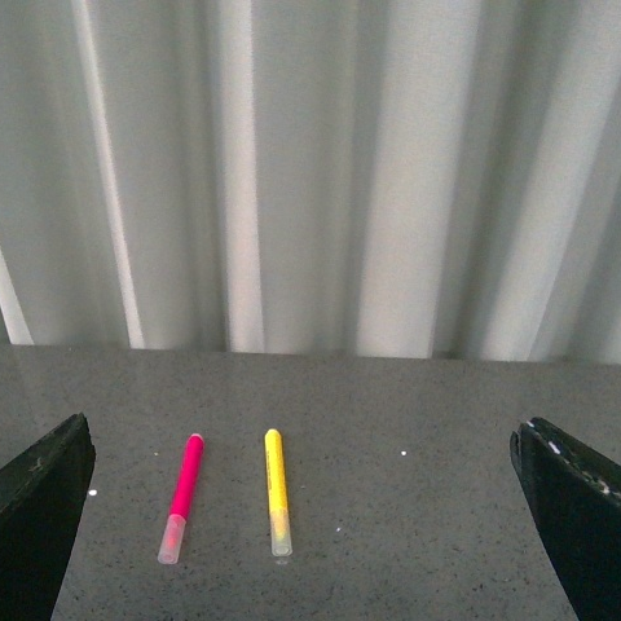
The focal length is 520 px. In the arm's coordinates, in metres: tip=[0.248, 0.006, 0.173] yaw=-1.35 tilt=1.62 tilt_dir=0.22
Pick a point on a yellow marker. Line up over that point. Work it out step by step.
Yellow marker: at (276, 481)
Where the gripper would land: below the picture
Gap right in the picture ≈ 0.003 m
Gap up in the picture ≈ 0.260 m
Picture right, in the arm's axes = (cos(yaw), sin(yaw)) = (cos(-1.35), sin(-1.35)) = (0.219, -0.976)
Picture up, in the arm's axes = (-sin(yaw), cos(yaw)) = (0.976, 0.219)
Move = gap right * picture right + gap up * picture up = 0.003 * (0.219, -0.976) + 0.260 * (0.976, 0.219) = (0.254, 0.054) m
Goal = tip + move = (0.248, 0.006) + (0.254, 0.054) = (0.502, 0.060) m
Length of the move = sqrt(0.254^2 + 0.054^2) = 0.260 m
Lined up to begin with (within 0.02 m)? 0.260 >= 0.02, so no
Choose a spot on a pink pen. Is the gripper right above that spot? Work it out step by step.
Pink pen: at (179, 511)
Where the gripper would land: below the picture
Gap right in the picture ≈ -0.079 m
Gap up in the picture ≈ 0.228 m
Picture right, in the arm's axes = (cos(yaw), sin(yaw)) = (cos(-1.35), sin(-1.35)) = (0.219, -0.976)
Picture up, in the arm's axes = (-sin(yaw), cos(yaw)) = (0.976, 0.219)
Move = gap right * picture right + gap up * picture up = -0.079 * (0.219, -0.976) + 0.228 * (0.976, 0.219) = (0.205, 0.127) m
Goal = tip + move = (0.248, 0.006) + (0.205, 0.127) = (0.453, 0.133) m
Length of the move = sqrt(0.205^2 + 0.127^2) = 0.241 m
Lined up (within 0.02 m)? 0.241 >= 0.02, so no
